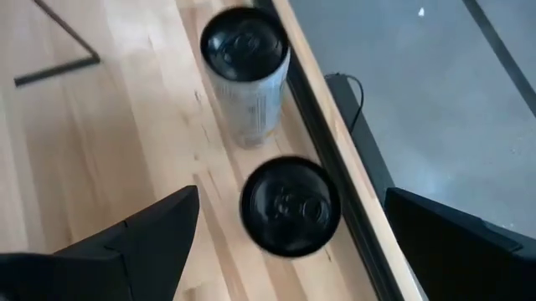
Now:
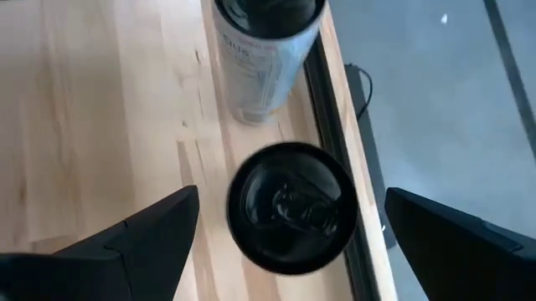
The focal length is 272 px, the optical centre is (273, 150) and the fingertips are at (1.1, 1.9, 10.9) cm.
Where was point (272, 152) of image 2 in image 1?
[268, 166]
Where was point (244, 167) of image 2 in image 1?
[249, 181]
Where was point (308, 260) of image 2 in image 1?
[310, 244]
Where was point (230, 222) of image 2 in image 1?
[246, 226]
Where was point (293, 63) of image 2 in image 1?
[275, 94]
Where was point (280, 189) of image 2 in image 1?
[278, 193]
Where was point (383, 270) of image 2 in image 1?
[394, 254]
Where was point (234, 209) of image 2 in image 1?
[246, 214]
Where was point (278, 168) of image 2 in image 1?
[274, 178]
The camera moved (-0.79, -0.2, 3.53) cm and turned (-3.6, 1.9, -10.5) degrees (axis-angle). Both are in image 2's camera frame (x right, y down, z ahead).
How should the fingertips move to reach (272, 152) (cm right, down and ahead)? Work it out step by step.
Match in image 1: (268, 166)
Lens distortion: small
Corrected for the turn = (268, 166) rotated by (3.6, -1.9, 10.5) degrees = (258, 147)
Parallax in x = 258 - 272 = -14 px
Pixels from centre = 258 - 273 = -15 px
Depth = (focal length * move right - pixels from centre * move ahead) / parallax = (272 * (-0.79) - (-15) * 3.53) / (-14) = (-214.88 - (-52.95)) / (-14) = -161.93 / (-14) = 11.6 cm
Right of the camera = (x - centre x) * depth / focal length = (272 - 273) * 11.6 / 272 = 0.0 cm
Down from the camera = (y - centre y) * depth / focal length = (152 - 150) * 11.6 / 272 = 0.1 cm
From the fingertips = (right, down, depth) - fingertips = (0.0, 0.1, 11.6) - (1.1, 1.9, 10.9) = (-1.1, -1.8, 0.7) cm
Between the fingers? maybe
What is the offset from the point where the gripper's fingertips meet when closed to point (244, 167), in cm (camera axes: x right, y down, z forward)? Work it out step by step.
Match in image 1: (249, 181)
Lens distortion: small
Corrected for the turn = (249, 181) rotated by (3.6, -1.9, 10.5) degrees = (236, 158)
Parallax in y = 158 - 167 = -9 px, too small to triangulate
Depth ≈ 11.2 cm
Right of the camera = (x - centre x) * depth / focal length = (244 - 273) * 11.2 / 272 = -1.2 cm
Down from the camera = (y - centre y) * depth / focal length = (167 - 150) * 11.2 / 272 = 0.7 cm
From the fingertips = (right, down, depth) - fingertips = (-1.2, 0.7, 11.2) - (1.1, 1.9, 10.9) = (-2.3, -1.2, 0.3) cm
Between the fingers? maybe
